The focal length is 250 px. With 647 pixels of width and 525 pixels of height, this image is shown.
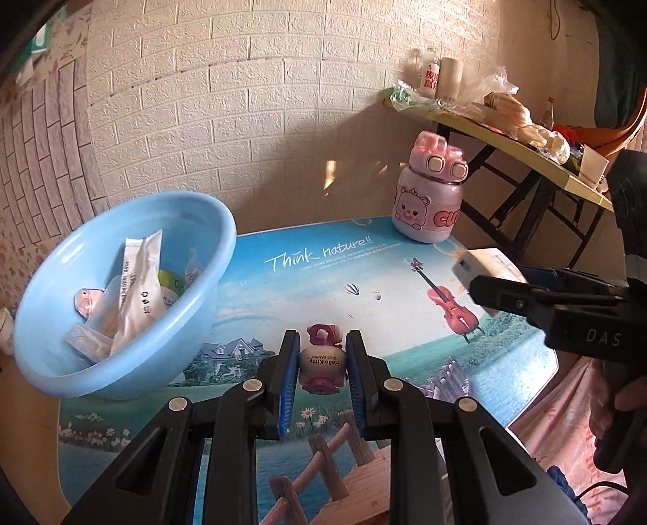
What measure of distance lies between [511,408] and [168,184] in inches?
34.25

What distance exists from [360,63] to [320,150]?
0.301 metres

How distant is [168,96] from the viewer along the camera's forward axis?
1.412ft

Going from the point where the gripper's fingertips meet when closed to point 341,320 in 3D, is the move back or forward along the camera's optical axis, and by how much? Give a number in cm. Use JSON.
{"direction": "forward", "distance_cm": 11.3}

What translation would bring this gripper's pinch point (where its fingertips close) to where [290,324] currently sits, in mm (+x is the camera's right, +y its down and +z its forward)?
(-31, 14, 105)

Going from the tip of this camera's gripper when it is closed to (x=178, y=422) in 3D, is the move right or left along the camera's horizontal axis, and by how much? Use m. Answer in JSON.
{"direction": "left", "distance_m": 0.043}

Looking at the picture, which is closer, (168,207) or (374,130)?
(168,207)

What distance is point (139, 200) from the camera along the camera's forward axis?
0.237 meters

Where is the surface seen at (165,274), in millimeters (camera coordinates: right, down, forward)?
(-156, 1, 212)

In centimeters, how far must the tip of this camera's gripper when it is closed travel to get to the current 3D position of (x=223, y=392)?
11.3

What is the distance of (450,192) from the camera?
0.982ft

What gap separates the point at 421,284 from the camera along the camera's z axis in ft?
0.950

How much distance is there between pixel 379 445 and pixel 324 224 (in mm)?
311

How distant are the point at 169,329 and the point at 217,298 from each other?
14.7 centimetres

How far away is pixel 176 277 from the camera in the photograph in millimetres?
218

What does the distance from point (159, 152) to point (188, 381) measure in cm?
65.4

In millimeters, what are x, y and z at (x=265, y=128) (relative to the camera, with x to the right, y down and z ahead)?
(-159, -400, 587)

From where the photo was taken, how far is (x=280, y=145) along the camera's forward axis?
0.635 meters

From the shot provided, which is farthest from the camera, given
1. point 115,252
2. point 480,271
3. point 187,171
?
point 187,171

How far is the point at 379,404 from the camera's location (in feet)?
0.233

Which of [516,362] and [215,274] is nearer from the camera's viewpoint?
[215,274]

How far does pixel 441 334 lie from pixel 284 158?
633 mm

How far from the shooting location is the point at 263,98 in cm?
52.6

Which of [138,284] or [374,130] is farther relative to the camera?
[374,130]

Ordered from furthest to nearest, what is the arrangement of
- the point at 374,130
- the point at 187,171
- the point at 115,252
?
the point at 374,130, the point at 187,171, the point at 115,252

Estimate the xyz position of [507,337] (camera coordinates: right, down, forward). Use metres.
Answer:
(0.216, 0.075, 0.226)

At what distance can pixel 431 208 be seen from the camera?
0.313 m
